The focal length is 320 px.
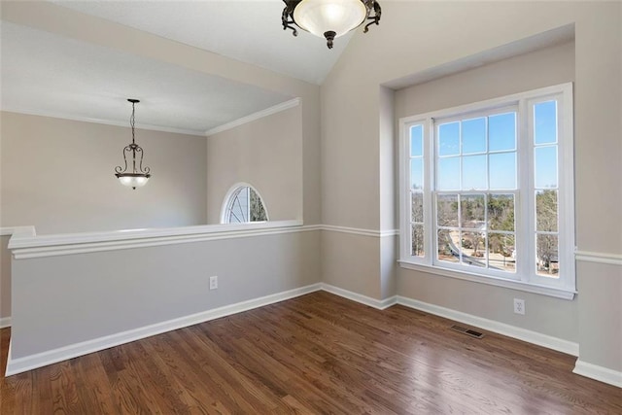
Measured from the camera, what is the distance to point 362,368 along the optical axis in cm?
235

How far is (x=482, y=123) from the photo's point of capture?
3.02 metres

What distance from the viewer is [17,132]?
4652mm

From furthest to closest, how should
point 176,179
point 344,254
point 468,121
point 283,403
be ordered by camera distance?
1. point 176,179
2. point 344,254
3. point 468,121
4. point 283,403

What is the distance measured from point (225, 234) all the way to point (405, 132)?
231 cm

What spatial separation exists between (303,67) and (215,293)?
2835mm

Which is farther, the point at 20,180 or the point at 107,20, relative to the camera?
the point at 20,180

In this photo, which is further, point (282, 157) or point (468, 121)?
point (282, 157)

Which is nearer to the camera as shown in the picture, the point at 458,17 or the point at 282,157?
the point at 458,17

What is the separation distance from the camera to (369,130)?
3.61m

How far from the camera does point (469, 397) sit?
2.01 meters

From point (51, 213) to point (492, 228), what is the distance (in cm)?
605

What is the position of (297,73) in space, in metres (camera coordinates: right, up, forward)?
(-0.16, 1.66, 3.94)

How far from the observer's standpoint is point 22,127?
470 cm

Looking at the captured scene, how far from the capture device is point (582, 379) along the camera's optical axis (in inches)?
85.4

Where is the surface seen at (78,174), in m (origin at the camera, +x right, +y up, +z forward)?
(-3.77, 0.54, 5.14)

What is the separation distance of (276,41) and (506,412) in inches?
146

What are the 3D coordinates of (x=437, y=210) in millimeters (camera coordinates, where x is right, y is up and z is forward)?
(1357, -31, 3396)

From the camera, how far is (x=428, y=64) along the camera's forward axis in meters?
3.06

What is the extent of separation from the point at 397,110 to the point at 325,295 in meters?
2.42

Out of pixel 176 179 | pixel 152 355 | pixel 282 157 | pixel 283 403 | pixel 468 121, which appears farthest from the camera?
pixel 176 179

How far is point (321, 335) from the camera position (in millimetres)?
2898

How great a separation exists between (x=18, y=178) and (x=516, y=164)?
637cm
